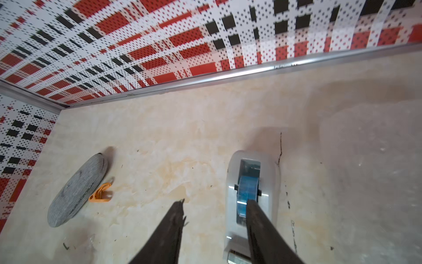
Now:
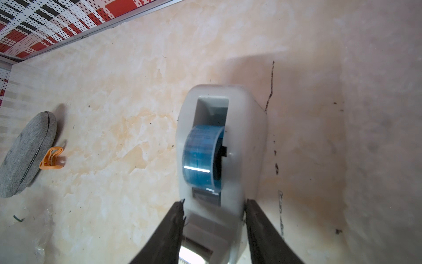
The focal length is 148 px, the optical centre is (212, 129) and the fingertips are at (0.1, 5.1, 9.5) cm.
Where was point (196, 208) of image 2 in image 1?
[242, 232]
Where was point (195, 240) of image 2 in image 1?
[242, 253]
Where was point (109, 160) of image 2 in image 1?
[156, 195]
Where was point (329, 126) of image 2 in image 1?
[319, 178]
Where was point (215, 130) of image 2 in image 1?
[254, 179]
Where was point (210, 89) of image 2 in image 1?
[248, 153]
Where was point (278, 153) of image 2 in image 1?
[289, 194]
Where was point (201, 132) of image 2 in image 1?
[246, 180]
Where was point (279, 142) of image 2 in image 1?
[288, 186]
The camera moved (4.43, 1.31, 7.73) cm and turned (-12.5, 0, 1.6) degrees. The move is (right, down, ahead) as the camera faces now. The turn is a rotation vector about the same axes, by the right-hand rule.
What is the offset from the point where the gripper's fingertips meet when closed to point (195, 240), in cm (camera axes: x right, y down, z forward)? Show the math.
Match in image 1: (242, 253)
Lens distortion: small
With the camera's turn undone = (242, 253) rotated by (12.5, 0, -1.6) degrees = (240, 205)
Disparity in x = 240 − 195 = 45 px
Pixels from centre = 240 − 212 = 28 px
Depth = (focal length × move right − pixels from centre × move ahead) / disparity = (148 × 4.43 − 28 × 7.73) / 45 = (655.64 − 216.44) / 45 = 439.2 / 45 = 9.8 cm
Right of the camera ≈ -1.1 cm
Down from the camera ≈ 6.9 cm
Offset = (right, down, depth) − fingertips = (-1.1, 6.9, 9.8) − (0.1, 5.1, 9.5) = (-1.2, 1.8, 0.3) cm
If I closed now, would that point be between the fingertips? maybe
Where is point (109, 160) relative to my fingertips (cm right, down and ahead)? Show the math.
Match in image 1: (156, 195)
Lens distortion: small
With the camera's turn undone = (156, 195) rotated by (12.5, 0, -1.6) degrees = (161, 161)
Disparity in x = 161 − 109 = 52 px
Pixels from centre = 161 − 212 = -51 px
Depth = (focal length × move right − pixels from centre × move ahead) / disparity = (148 × 4.43 − (-51) × 7.73) / 52 = (655.64 − (-394.23)) / 52 = 1049.87 / 52 = 20.2 cm
Right of the camera ≈ -14.1 cm
Down from the camera ≈ 3.9 cm
Offset = (right, down, depth) − fingertips = (-14.1, 3.9, 20.2) − (0.1, 5.1, 9.5) = (-14.2, -1.2, 10.7) cm
If I closed now, would that point be between the fingertips? no
